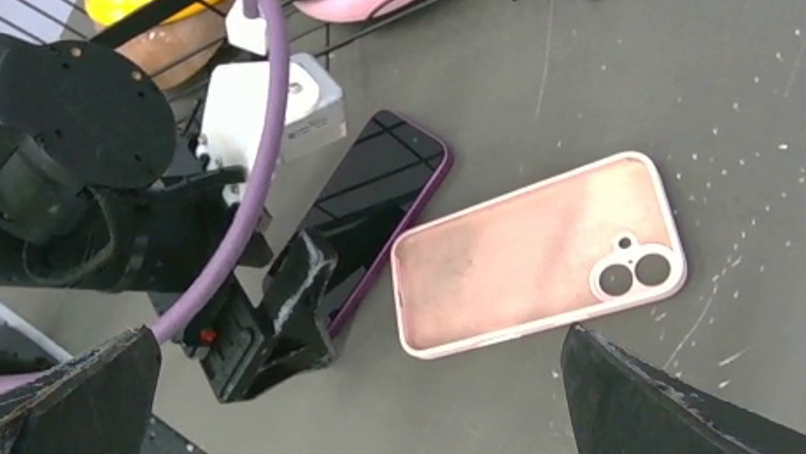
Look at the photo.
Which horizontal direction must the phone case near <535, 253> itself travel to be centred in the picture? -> Left.
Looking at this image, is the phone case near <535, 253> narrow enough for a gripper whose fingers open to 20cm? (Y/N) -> Y.
